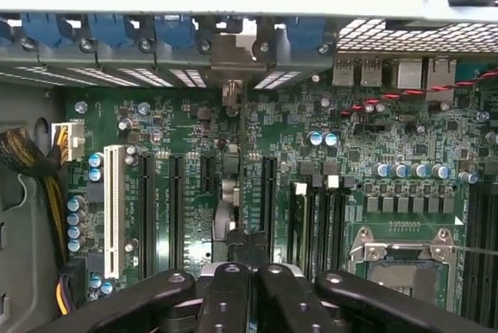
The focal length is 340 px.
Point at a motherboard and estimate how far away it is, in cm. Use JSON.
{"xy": [363, 192], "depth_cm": 23.0}
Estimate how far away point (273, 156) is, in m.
0.23
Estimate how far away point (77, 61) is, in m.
0.12
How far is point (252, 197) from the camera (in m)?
0.23
